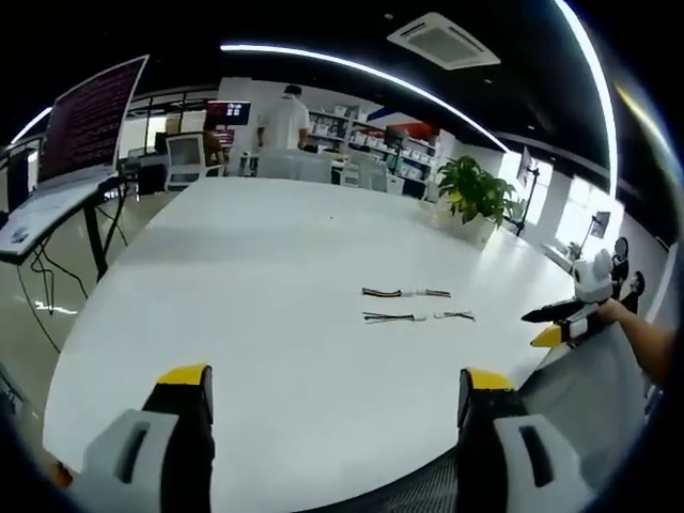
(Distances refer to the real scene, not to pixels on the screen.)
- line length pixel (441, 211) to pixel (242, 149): 10 feet
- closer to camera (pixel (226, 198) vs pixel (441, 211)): pixel (226, 198)
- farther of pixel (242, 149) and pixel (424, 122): pixel (424, 122)
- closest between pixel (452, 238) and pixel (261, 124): pixel (452, 238)
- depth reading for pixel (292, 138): 7 feet
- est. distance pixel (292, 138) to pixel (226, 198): 6 feet
